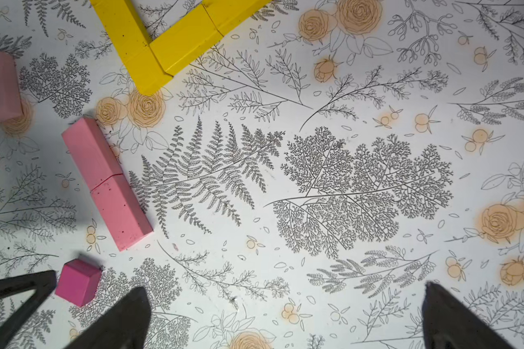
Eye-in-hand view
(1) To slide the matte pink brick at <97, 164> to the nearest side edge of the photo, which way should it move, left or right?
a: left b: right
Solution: a
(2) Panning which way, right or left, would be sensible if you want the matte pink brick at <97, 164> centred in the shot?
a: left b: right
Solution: a
